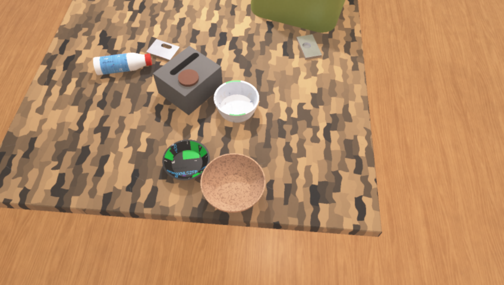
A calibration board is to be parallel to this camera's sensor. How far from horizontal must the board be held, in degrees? 33
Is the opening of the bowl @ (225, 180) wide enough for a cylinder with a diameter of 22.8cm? no
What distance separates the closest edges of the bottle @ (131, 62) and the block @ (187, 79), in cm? 6.9
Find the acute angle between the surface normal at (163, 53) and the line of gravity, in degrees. 1
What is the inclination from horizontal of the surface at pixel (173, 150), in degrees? 51
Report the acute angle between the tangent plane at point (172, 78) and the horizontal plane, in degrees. 0
